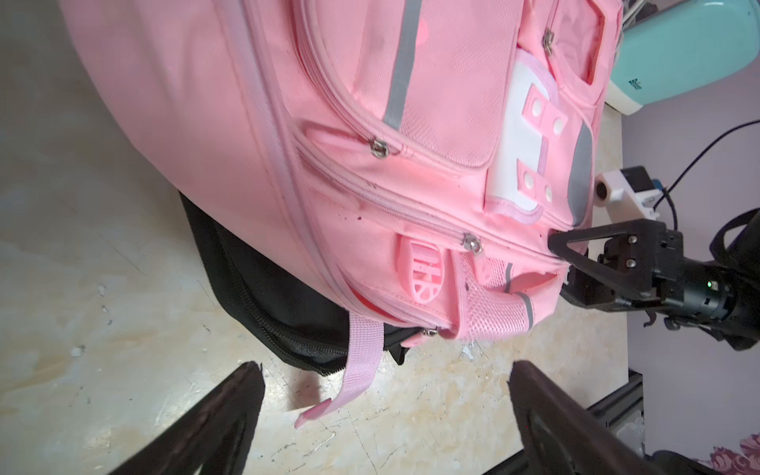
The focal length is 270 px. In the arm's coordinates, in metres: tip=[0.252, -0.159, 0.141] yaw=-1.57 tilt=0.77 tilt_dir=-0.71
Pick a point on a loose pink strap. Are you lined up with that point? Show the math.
Loose pink strap: pixel (362, 358)
Spot straight below the gripper: (291, 313)
Gap right in the image: about 0.023 m
Gap up in the image: about -0.014 m
Image right, in the arm's axes = (cos(yaw), sin(yaw)) = (cos(-1.57), sin(-1.57)) = (0.001, -1.000)
Image up, in the arm's axes = (-sin(yaw), cos(yaw)) = (1.000, 0.001)
Move = gap right * image right + gap up * image up = 0.023 * (0.001, -1.000) + (-0.014) * (1.000, 0.001) = (-0.014, -0.023) m
Target = tip + move = (0.252, -0.159) + (-0.014, -0.023) = (0.238, -0.182) m
Distance to move = sqrt((-0.014)^2 + (-0.023)^2) = 0.027 m
Lined up (within 0.02 m)? 0.027 >= 0.02, so no
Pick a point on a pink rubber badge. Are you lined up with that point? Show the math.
Pink rubber badge: pixel (423, 274)
Spot straight below the gripper: (291, 313)
Gap right in the image: about 0.051 m
Gap up in the image: about 0.032 m
Image right, in the arm's axes = (cos(yaw), sin(yaw)) = (cos(-1.57), sin(-1.57)) = (0.001, -1.000)
Image up, in the arm's axes = (-sin(yaw), cos(yaw)) = (1.000, 0.001)
Move = gap right * image right + gap up * image up = 0.051 * (0.001, -1.000) + 0.032 * (1.000, 0.001) = (0.032, -0.051) m
Target = tip + move = (0.252, -0.159) + (0.032, -0.051) = (0.284, -0.210) m
Distance to move = sqrt(0.032^2 + (-0.051)^2) = 0.060 m
Lined up (within 0.02 m)? 0.060 >= 0.02, so no
